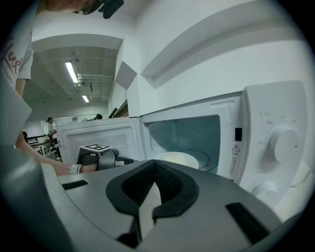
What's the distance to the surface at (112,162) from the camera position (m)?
0.118 m.
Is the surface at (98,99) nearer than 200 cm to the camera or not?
No.
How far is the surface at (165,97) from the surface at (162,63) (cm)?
31.1 cm.
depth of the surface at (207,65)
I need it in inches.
13.3 in.
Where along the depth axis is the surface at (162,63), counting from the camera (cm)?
54.3 cm.
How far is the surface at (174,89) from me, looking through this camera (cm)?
57.6 cm.
